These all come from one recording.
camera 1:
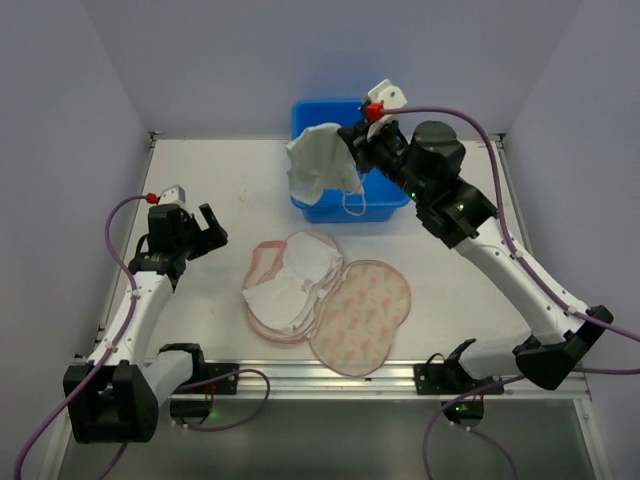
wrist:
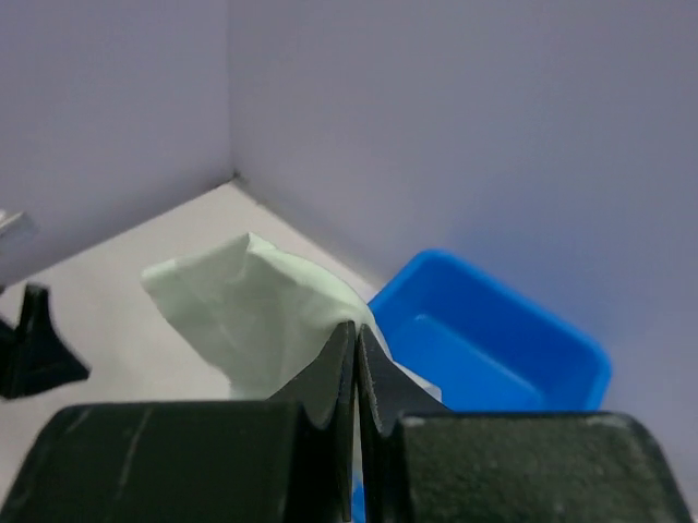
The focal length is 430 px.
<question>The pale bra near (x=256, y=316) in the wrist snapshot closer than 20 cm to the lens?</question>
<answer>Yep.</answer>
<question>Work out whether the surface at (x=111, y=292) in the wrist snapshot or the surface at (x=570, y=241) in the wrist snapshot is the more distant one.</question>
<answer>The surface at (x=111, y=292) in the wrist snapshot.</answer>
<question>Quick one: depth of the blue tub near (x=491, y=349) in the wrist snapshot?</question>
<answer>68.2 cm.</answer>
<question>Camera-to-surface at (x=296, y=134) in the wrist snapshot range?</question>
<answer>75.9 cm.</answer>
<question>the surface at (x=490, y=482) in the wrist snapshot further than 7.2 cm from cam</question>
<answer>Nope.</answer>
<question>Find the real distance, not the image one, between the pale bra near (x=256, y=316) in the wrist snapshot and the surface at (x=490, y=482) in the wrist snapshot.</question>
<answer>14.5 cm.</answer>
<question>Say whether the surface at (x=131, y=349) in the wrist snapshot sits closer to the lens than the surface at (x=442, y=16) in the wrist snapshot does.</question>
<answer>Nope.</answer>
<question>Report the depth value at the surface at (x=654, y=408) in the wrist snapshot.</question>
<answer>57.3 cm.</answer>
